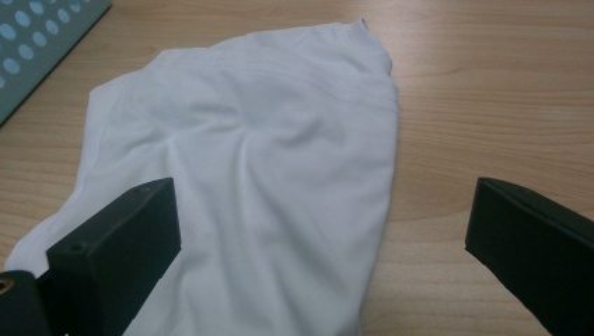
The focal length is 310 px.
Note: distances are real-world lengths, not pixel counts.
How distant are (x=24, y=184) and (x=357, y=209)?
0.19 m

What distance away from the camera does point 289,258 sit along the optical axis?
0.426 feet

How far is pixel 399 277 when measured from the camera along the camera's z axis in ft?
0.46

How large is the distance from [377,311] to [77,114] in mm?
224

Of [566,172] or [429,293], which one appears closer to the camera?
[429,293]

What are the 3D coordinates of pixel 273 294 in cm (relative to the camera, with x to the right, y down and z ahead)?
(-0.9, 5.3, 12.7)

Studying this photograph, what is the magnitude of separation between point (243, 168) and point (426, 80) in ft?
0.46

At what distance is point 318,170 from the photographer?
155 mm

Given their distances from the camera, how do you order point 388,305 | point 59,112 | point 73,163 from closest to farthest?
1. point 388,305
2. point 73,163
3. point 59,112

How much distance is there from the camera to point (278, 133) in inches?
6.53

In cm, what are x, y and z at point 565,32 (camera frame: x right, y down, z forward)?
(20.0, -10.0, 22.5)

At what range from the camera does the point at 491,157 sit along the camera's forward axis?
0.17 meters

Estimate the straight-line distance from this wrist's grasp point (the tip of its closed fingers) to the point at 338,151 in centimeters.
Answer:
5.3

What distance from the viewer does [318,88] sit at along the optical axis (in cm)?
17.4

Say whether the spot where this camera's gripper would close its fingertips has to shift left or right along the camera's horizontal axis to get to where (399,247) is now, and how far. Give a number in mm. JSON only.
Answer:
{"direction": "right", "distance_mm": 41}

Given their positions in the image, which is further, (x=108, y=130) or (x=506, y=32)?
(x=506, y=32)

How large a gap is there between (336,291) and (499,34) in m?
0.23

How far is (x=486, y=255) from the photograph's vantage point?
0.263 ft

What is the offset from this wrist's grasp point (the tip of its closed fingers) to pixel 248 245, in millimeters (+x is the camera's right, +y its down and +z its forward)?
(-30, 29, 25)

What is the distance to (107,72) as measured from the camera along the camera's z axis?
230 mm

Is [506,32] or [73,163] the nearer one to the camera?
[73,163]

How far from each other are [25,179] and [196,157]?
0.365 feet

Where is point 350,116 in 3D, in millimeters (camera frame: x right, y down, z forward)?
(31, -29, 174)

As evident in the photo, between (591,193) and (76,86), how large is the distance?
1.082 feet

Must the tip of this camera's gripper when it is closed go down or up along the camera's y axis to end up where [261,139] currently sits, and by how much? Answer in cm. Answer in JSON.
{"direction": "up", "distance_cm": 2.2}

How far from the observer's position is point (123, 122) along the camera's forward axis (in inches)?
6.55

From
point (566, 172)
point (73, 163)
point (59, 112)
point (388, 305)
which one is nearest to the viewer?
point (388, 305)
